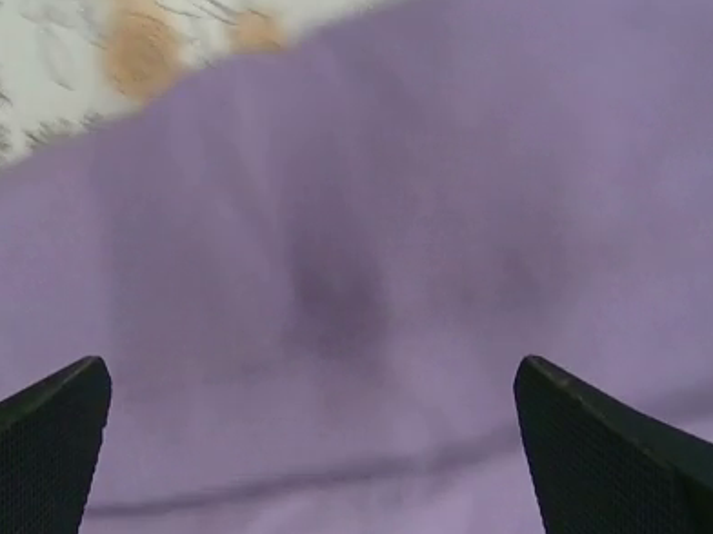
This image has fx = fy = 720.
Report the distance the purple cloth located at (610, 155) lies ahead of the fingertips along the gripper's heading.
84 millimeters

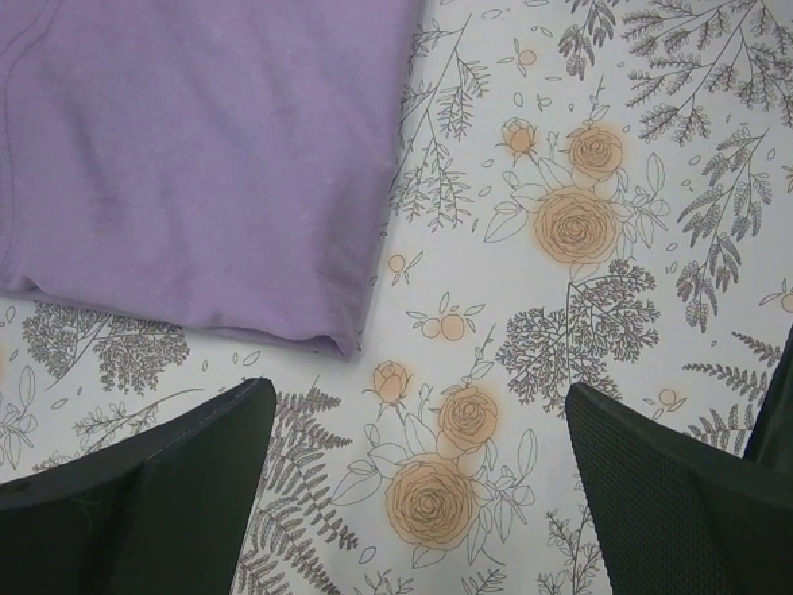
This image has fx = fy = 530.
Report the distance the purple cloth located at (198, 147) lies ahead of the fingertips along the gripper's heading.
155 millimeters

